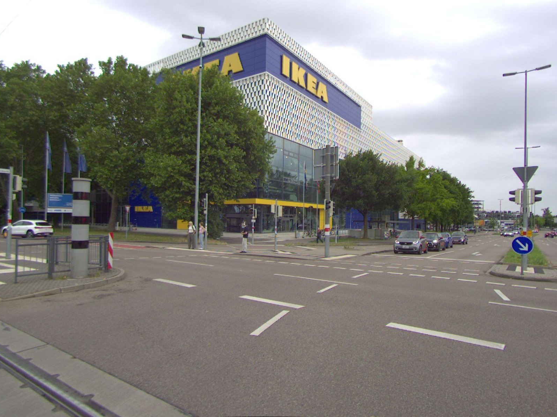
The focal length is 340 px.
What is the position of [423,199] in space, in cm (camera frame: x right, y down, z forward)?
(2991, -179, 7239)

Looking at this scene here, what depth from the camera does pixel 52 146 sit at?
4693cm

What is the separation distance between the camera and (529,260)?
16.7 meters

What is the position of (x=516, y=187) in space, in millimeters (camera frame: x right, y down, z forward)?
(9777, -813, 14544)

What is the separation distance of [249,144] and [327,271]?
2535 cm

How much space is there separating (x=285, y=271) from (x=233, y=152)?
21.4 m

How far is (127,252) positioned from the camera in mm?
16811

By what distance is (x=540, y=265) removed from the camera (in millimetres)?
15537

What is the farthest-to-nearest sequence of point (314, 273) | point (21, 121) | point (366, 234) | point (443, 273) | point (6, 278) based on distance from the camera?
point (366, 234) > point (21, 121) > point (443, 273) > point (314, 273) > point (6, 278)

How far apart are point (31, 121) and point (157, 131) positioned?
18.8 m

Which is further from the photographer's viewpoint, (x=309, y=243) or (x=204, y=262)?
(x=309, y=243)

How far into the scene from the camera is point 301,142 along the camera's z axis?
61861mm

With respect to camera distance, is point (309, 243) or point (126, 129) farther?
point (126, 129)

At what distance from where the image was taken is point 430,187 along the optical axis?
6336 centimetres

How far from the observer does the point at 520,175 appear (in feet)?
47.9

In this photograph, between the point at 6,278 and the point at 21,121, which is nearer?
the point at 6,278

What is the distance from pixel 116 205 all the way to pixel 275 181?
3981 cm

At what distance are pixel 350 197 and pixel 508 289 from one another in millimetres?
32496

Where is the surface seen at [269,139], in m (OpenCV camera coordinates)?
(-0.97, -7.28, 37.62)

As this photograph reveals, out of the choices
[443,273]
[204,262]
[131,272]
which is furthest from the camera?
[204,262]

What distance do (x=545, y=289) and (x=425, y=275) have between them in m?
2.99

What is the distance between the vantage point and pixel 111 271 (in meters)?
9.36

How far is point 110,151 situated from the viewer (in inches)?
1379
